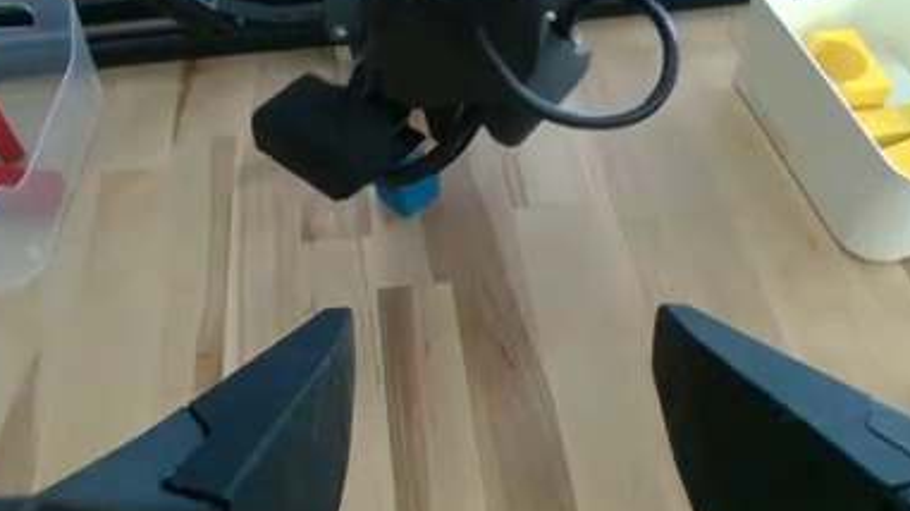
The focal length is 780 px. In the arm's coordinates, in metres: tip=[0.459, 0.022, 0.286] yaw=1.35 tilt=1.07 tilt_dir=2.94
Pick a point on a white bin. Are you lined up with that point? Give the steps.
White bin: at (894, 216)
Going straight down, the gripper lands: below the picture
Gap right in the picture ~ 0.231 m
Gap up in the picture ~ 0.217 m
Picture right, in the arm's axes = (cos(yaw), sin(yaw)) = (cos(1.35), sin(1.35)) = (0.219, 0.976)
Picture up, in the arm's axes = (-sin(yaw), cos(yaw)) = (-0.976, 0.219)
Move = gap right * picture right + gap up * picture up = 0.231 * (0.219, 0.976) + 0.217 * (-0.976, 0.219) = (-0.161, 0.273) m
Goal = tip + move = (0.459, 0.022) + (-0.161, 0.273) = (0.298, 0.295) m
Distance to move = sqrt((-0.161)**2 + 0.273**2) = 0.317 m
Lined up (within 0.02 m)? 0.317 >= 0.02, so no
